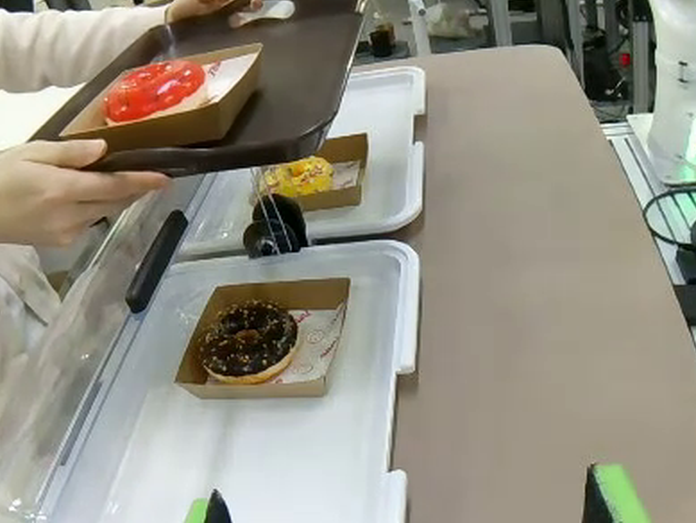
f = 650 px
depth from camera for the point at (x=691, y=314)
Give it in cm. 69.7
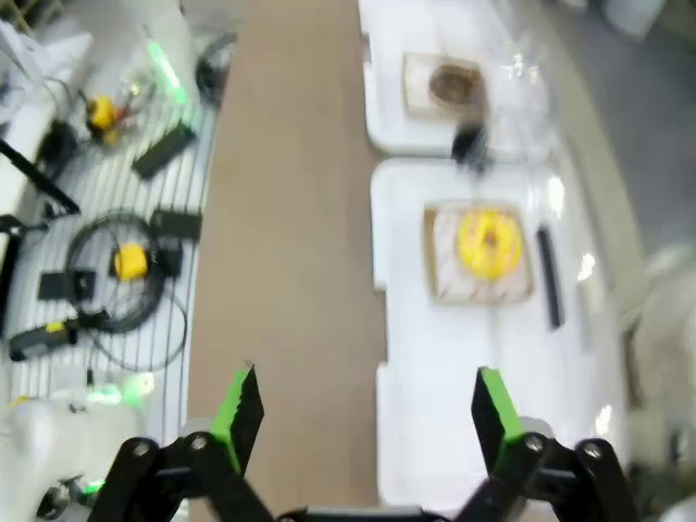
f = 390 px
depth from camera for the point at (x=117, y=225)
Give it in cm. 66.6
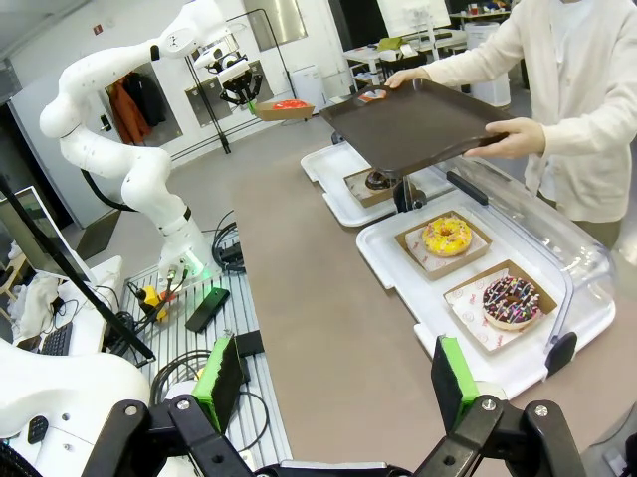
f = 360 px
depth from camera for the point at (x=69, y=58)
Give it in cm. 305.2
